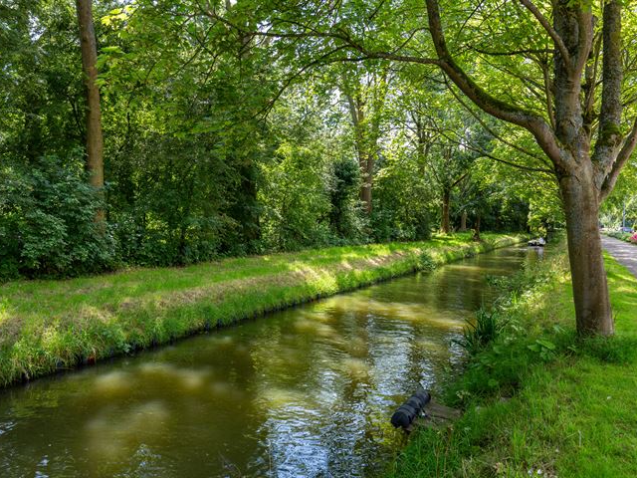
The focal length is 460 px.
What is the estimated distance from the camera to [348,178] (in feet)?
96.1

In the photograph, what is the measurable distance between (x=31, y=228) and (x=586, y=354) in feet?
41.7

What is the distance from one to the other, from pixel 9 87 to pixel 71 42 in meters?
4.04

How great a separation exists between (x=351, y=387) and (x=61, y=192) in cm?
988

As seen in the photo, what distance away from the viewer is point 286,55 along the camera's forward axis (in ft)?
22.4

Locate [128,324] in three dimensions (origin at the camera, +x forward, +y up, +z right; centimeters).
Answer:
(1009, -188, -419)

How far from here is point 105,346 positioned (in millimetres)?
9365

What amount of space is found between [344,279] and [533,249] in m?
30.8

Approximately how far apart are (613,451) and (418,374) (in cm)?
480

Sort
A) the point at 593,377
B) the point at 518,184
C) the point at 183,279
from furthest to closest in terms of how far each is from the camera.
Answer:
the point at 518,184 → the point at 183,279 → the point at 593,377

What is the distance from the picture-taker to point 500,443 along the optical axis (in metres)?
4.61

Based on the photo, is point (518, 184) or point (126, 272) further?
point (518, 184)

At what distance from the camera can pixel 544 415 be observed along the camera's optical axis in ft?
16.1

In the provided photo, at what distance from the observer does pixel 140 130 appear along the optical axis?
1880 cm

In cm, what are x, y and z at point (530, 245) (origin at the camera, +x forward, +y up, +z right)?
(4650, -65, 2139)

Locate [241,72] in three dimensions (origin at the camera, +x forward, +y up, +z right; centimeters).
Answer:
(652, 237, -110)

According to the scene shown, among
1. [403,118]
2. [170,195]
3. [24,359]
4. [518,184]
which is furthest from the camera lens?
[518,184]

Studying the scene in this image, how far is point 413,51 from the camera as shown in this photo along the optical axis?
33.4ft

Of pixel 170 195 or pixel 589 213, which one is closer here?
pixel 589 213

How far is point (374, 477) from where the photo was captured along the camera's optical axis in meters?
5.44

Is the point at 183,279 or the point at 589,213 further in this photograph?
the point at 183,279

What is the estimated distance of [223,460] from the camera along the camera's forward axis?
5739mm

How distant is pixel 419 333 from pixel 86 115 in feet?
42.1
